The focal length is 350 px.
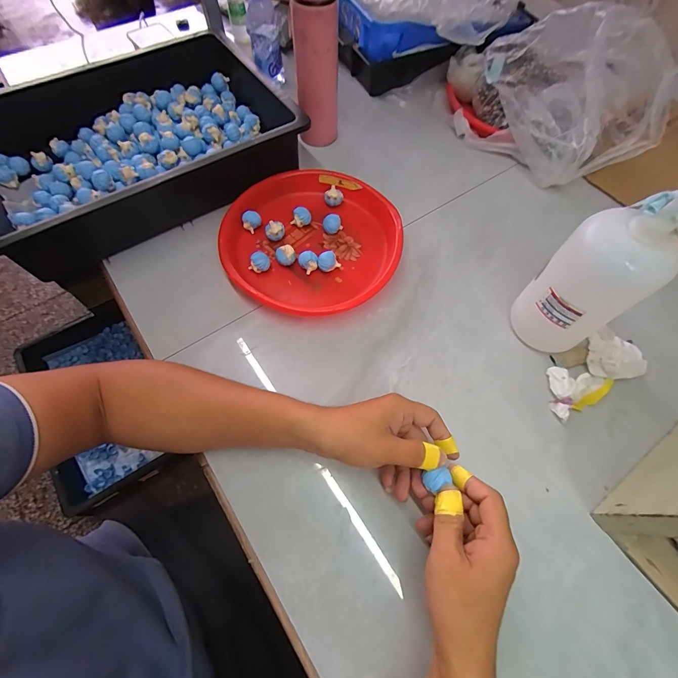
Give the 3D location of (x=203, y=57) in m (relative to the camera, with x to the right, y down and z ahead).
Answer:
(-0.231, -0.480, 0.599)

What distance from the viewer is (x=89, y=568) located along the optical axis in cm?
30.7

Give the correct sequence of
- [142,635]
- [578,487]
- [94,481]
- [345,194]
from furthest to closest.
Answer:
[94,481], [345,194], [578,487], [142,635]

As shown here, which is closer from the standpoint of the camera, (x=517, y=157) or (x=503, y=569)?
(x=503, y=569)

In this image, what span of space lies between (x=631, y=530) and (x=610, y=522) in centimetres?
2.0

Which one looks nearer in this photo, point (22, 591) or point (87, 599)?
point (22, 591)

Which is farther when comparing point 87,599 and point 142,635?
point 142,635

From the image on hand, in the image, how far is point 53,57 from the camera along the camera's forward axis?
29.66 inches

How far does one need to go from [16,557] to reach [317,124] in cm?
64.6

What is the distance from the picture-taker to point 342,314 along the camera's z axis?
476mm

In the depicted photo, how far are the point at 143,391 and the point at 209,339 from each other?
0.12m

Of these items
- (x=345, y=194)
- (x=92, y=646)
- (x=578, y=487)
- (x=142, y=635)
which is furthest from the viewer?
(x=345, y=194)

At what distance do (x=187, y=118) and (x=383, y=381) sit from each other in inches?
20.46

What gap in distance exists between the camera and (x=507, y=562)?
0.28 metres

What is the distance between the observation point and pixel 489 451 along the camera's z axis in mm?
401

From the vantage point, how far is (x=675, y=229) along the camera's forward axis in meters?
0.31

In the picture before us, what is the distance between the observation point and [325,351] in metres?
0.46

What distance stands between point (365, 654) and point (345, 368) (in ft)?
0.92

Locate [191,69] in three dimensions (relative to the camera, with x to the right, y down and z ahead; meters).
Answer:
(-0.257, -0.468, 0.610)

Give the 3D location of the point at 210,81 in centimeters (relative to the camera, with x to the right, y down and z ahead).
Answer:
(-22.7, -45.6, 62.2)

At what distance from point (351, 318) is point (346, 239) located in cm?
13.3

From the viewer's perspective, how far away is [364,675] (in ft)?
1.03

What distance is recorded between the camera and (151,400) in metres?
0.35
